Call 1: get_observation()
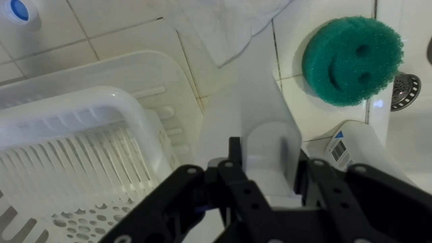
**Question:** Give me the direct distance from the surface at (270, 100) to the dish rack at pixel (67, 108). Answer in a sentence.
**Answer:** A string stretched from the surface at (270, 100) to the dish rack at pixel (67, 108) would measure 6.4 inches.

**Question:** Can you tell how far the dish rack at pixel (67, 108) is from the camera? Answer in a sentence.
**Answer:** Along the camera's viewing axis, the dish rack at pixel (67, 108) is 8.0 inches out.

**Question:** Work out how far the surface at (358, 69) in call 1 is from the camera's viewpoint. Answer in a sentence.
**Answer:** The surface at (358, 69) in call 1 appears at a camera distance of 10.6 inches.

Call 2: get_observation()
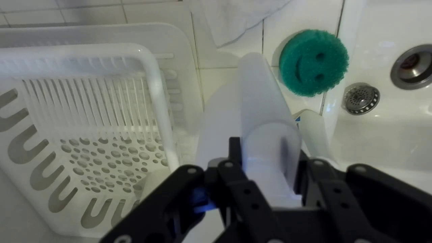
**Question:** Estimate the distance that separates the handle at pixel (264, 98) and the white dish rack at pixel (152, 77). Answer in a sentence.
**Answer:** The direct distance between the handle at pixel (264, 98) and the white dish rack at pixel (152, 77) works out to 6.7 inches.

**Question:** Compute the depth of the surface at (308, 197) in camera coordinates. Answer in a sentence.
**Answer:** The depth of the surface at (308, 197) is 4.8 inches.

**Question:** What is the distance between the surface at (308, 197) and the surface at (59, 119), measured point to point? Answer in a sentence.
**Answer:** From the surface at (308, 197) to the surface at (59, 119) it is 20.7 inches.

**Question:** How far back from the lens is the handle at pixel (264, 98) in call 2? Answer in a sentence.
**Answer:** The camera sees the handle at pixel (264, 98) in call 2 at a depth of 7.2 inches.

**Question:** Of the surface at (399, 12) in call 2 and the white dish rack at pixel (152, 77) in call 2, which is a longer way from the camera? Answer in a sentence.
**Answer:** As for the surface at (399, 12) in call 2 and the white dish rack at pixel (152, 77) in call 2, the farther away is the surface at (399, 12) in call 2.

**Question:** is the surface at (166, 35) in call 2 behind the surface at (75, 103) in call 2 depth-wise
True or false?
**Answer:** False

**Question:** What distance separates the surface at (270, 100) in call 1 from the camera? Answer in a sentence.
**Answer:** The depth of the surface at (270, 100) in call 1 is 7.2 inches.

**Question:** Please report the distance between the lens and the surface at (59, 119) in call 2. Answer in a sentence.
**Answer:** The image puts the surface at (59, 119) in call 2 at a depth of 19.6 inches.

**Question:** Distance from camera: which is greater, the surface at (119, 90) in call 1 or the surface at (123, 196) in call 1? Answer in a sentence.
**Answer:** Between the surface at (123, 196) in call 1 and the surface at (119, 90) in call 1, the one that lies farther from the camera is the surface at (123, 196) in call 1.

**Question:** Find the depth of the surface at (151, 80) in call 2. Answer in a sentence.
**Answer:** The depth of the surface at (151, 80) in call 2 is 12.0 inches.

